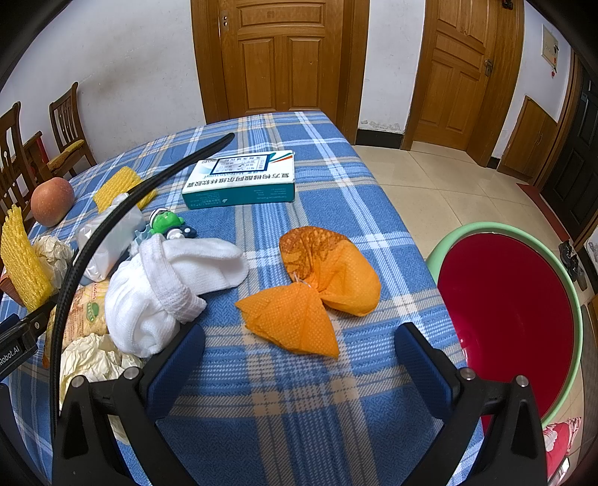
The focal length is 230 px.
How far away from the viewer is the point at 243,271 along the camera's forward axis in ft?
0.462

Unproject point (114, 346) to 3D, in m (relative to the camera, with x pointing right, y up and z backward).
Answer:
(-0.106, -0.050, -0.094)

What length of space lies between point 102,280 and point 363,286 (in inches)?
6.70

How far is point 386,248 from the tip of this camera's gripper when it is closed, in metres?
0.080

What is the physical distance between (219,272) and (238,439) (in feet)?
0.315

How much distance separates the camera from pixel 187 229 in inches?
6.04

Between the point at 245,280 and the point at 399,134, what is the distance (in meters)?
1.681

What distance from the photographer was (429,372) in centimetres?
7.3

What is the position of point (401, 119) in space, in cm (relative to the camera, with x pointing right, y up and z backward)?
(71.9, 97.6, -124.4)

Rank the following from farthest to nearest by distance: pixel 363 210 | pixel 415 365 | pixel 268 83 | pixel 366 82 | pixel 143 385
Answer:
pixel 268 83
pixel 366 82
pixel 363 210
pixel 415 365
pixel 143 385

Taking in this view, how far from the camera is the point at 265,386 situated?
10.5 cm

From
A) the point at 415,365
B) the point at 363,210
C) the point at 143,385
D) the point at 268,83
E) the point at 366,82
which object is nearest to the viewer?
the point at 143,385

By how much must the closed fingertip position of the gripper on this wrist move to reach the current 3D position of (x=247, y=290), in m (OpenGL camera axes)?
(-0.032, 0.018, -0.008)

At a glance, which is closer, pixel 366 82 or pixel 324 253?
pixel 324 253

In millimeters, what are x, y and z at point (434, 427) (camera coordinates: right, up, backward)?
(75, -92, -84)

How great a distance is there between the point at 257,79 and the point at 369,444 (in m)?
1.719

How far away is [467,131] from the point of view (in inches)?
55.68

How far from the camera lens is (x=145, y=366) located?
0.232ft

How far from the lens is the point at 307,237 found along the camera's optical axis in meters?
0.129

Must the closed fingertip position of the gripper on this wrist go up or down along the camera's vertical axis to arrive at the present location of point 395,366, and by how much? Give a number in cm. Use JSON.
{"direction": "down", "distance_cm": 2.2}

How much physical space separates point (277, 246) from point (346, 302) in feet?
0.213

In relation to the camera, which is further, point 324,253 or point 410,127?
point 410,127

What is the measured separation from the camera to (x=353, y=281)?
116 mm

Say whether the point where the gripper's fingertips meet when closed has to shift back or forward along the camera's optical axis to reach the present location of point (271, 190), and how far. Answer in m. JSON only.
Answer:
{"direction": "forward", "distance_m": 0.042}

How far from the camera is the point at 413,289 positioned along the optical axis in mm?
134

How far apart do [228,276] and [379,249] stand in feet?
0.337
